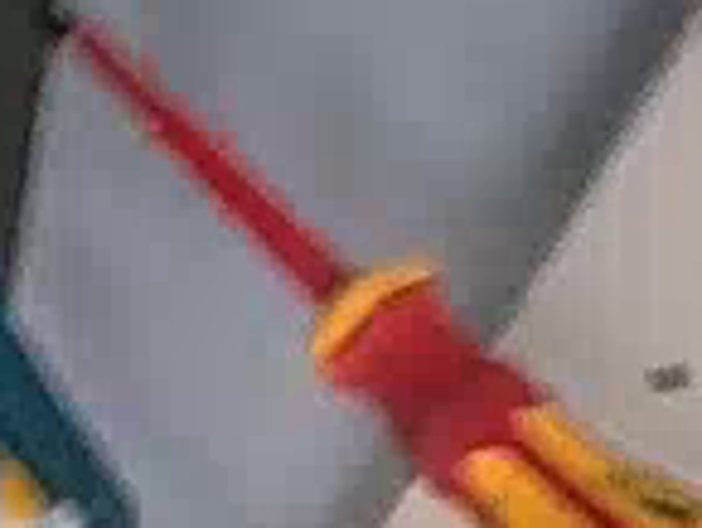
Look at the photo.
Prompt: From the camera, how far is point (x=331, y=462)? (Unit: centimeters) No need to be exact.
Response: Maybe 38 centimeters.

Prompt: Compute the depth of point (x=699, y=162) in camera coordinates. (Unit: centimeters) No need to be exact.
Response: It's roughly 22 centimeters from the lens.

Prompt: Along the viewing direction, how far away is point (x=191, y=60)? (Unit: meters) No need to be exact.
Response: About 0.38 meters.

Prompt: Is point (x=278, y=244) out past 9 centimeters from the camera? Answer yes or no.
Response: yes

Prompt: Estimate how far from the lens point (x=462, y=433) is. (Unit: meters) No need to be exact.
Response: The depth is 0.15 meters.

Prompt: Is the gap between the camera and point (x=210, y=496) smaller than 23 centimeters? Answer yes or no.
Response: no

